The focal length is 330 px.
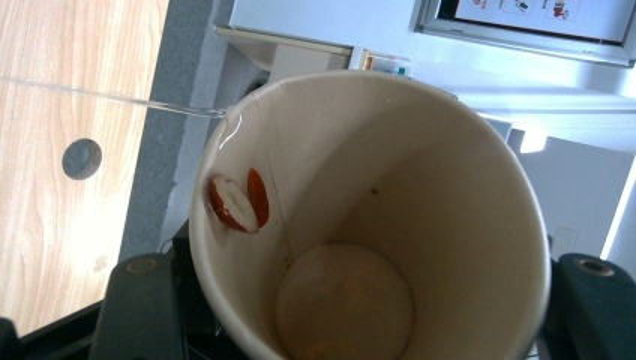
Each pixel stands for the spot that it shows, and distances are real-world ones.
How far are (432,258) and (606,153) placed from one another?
2459 millimetres

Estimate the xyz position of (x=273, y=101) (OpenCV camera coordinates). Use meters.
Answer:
(-0.012, -0.022, 0.090)

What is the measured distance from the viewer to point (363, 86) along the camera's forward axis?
3.73 inches

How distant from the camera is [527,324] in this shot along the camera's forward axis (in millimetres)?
60

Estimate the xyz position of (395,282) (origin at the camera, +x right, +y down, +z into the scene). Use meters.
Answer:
(0.035, 0.046, 0.146)

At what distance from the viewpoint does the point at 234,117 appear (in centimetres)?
8.2

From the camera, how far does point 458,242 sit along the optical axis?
0.09m

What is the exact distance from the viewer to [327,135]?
0.358 feet

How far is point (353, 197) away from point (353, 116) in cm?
4.4

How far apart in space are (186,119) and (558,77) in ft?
5.12

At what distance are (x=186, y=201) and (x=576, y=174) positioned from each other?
229.7cm

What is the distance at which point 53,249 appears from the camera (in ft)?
1.22

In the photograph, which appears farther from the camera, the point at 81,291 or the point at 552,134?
the point at 552,134

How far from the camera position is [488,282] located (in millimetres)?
80

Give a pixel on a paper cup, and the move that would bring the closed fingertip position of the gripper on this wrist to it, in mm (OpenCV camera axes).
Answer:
(368, 218), offset (14, 11, 33)

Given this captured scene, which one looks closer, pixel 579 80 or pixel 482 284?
pixel 482 284

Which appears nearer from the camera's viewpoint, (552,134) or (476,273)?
(476,273)

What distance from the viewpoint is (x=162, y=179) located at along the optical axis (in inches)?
57.30
